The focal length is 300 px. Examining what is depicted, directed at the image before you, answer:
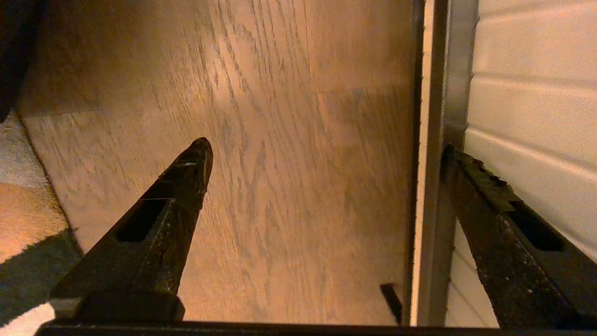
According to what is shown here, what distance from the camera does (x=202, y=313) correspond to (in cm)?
49.7

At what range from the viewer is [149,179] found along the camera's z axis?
41.5 centimetres

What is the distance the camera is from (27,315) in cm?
45.8
